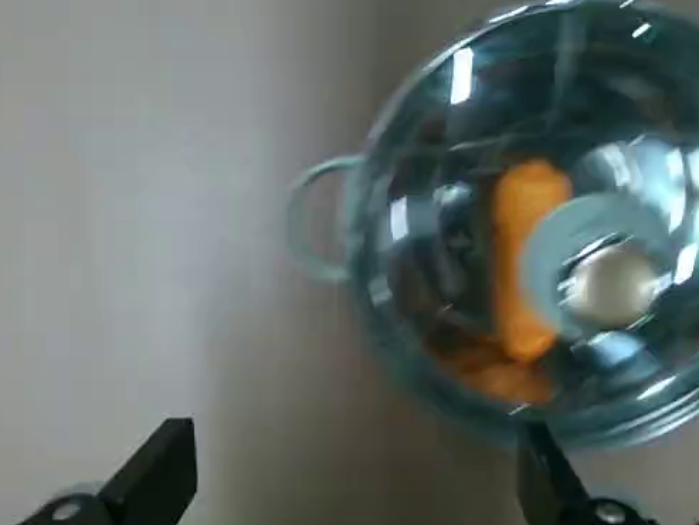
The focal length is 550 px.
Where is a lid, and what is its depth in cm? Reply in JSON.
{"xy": [580, 217], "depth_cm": 23.6}
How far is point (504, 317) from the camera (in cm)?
31.2
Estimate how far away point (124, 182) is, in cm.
41.0
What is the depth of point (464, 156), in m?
0.315
